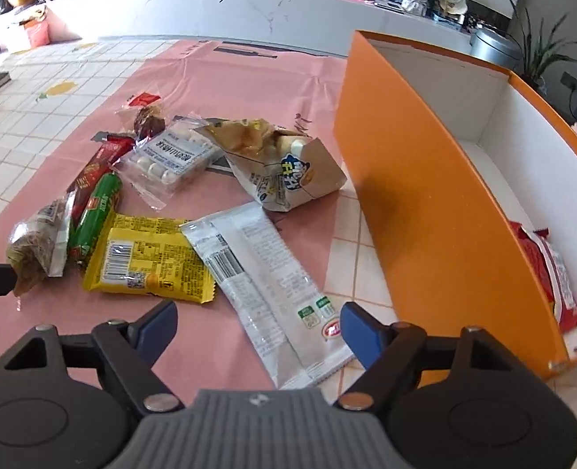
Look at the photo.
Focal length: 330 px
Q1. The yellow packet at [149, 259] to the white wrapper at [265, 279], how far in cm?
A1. 7.7 cm or so.

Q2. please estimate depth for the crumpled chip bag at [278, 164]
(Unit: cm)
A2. The crumpled chip bag at [278, 164] sits about 21.4 cm away.

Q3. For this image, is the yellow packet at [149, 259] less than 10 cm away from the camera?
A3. no

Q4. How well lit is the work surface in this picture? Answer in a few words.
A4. Brightly and evenly lit

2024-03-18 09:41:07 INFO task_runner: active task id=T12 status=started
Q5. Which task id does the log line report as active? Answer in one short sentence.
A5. The active task id is T12.

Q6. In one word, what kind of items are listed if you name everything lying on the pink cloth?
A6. Packets

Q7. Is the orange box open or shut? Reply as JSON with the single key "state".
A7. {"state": "open"}

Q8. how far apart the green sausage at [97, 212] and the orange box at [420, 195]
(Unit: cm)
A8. 21.9 cm or so.

